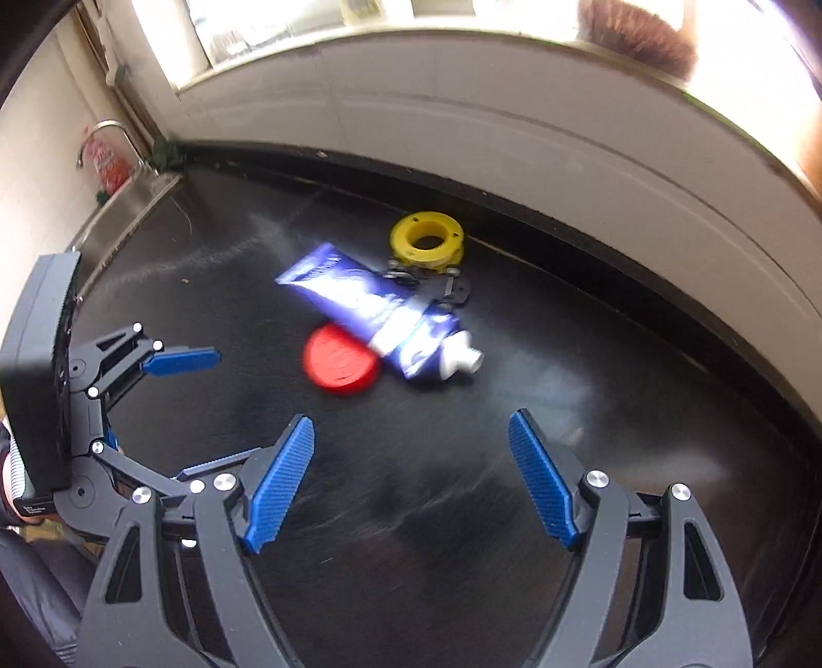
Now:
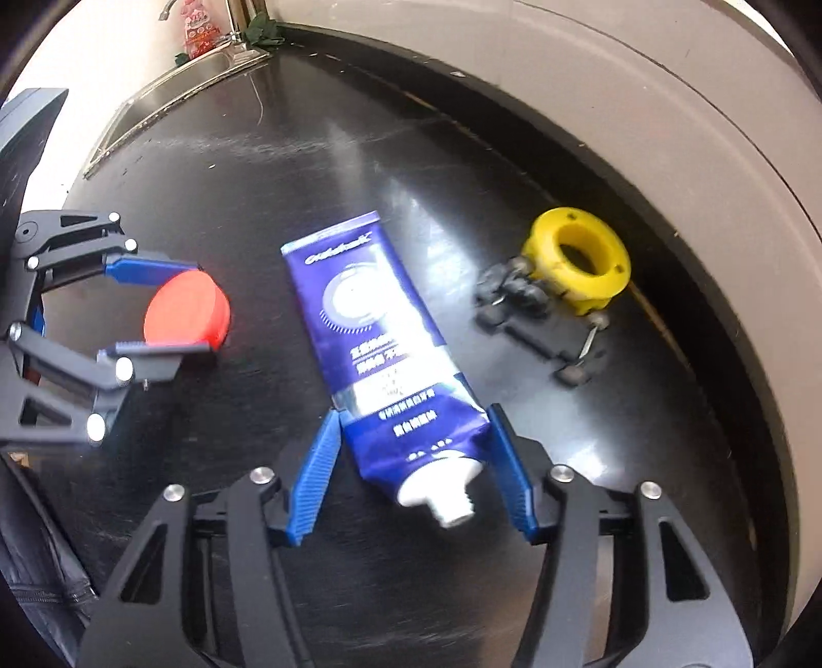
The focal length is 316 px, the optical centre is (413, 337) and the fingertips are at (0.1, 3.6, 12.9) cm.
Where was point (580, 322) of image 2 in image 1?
[442, 277]
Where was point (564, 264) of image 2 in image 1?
[416, 249]
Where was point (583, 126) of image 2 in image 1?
[406, 158]
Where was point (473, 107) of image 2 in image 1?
[340, 173]
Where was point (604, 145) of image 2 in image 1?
[422, 163]
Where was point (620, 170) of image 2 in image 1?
[437, 173]
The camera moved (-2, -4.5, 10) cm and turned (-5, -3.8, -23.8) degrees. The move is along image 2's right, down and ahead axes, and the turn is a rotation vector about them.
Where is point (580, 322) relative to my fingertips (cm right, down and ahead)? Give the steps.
In image 1: (442, 277)
Lens distortion: too large to triangulate
Depth by eye ~ 13.3 cm
Right of the camera ~ 7.8 cm
Down from the camera ~ -0.7 cm
From the fingertips = (right, down, depth) - fingertips = (7.8, -0.7, 13.3) - (0.1, 3.6, 12.9) = (7.7, -4.3, 0.4) cm
Between the fingers? no
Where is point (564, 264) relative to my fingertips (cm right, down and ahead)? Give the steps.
In image 1: (416, 249)
Lens distortion: too large to triangulate
Depth by eye ~ 12.9 cm
Right of the camera ~ 6.8 cm
Down from the camera ~ -3.3 cm
From the fingertips = (right, down, depth) - fingertips = (6.8, -3.3, 12.9) - (0.1, 3.6, 12.9) = (6.7, -6.9, 0.0) cm
Between the fingers? no
